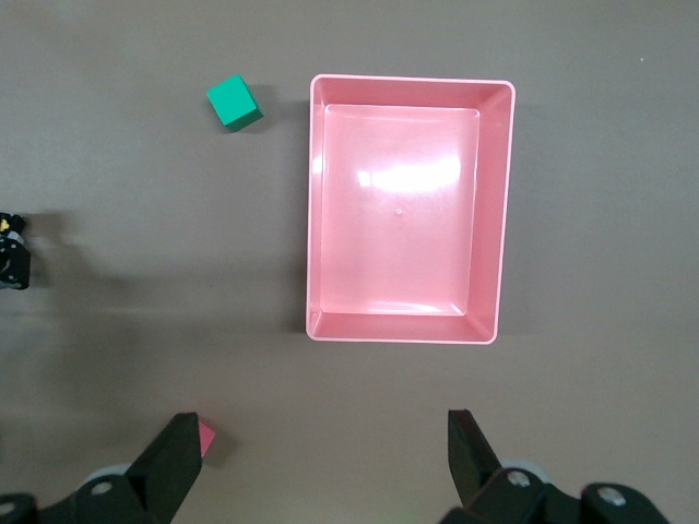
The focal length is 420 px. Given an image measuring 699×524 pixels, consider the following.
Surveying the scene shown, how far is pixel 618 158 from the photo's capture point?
0.60 meters

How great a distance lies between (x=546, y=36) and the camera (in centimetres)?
57.5

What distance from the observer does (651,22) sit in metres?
0.57

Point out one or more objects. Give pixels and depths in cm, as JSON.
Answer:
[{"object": "pink tray", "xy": [317, 209], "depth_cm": 57.7}]

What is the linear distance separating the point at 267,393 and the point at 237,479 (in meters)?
0.16

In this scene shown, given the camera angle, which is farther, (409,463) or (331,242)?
(409,463)

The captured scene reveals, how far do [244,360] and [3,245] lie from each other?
1.161 feet

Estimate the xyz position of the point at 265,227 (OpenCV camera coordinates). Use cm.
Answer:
(-12.5, -5.2, 61.2)

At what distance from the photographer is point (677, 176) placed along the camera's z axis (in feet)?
1.98

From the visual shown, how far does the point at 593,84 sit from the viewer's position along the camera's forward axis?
0.58 metres

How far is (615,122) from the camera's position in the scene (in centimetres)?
59.2

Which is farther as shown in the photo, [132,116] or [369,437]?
[369,437]

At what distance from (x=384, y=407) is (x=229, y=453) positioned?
0.838 feet

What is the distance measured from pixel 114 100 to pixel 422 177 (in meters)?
0.45

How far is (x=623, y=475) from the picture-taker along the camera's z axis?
671mm

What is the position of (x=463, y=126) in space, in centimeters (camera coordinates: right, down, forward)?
(15.7, -19.4, 59.3)

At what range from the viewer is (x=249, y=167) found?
59.9 centimetres
